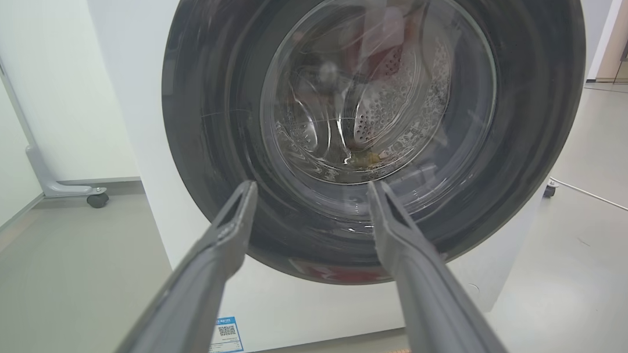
i need the depth for the spot at <237, 291>
(Unit: cm) Answer: About 47.7 centimetres
Please estimate how far the spot at <591, 131> lies from the spot at <237, 291>. (Unit: cm) Answer: About 239.5 centimetres
What distance separates the spot at <591, 131> from the camera, in cm? Answer: About 180.4 centimetres
From the camera's point of view, is the spot at <374, 72> more than 20 centimetres away? True or false? Answer: True
How much distance separates the camera from the spot at <339, 60>, in cm? Answer: About 34.8 centimetres
Range to the spot at <531, 90>, in cm? Answer: About 35.1 centimetres
So how far away from us is the spot at <443, 32> in this picture, in cm? Answer: About 33.9 centimetres
